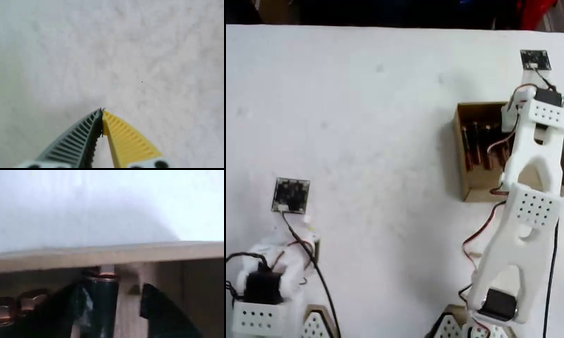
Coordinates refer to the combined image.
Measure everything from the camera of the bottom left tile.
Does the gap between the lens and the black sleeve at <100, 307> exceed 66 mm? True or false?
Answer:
true
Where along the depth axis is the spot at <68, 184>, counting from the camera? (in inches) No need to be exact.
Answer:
It's 5 in away.
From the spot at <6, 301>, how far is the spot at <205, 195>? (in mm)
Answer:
126 mm
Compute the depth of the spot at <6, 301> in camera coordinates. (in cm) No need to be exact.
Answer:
Roughly 12 cm from the viewpoint.
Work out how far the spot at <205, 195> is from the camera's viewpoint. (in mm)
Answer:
Around 135 mm.
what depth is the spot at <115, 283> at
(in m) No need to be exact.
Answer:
That's 0.12 m.
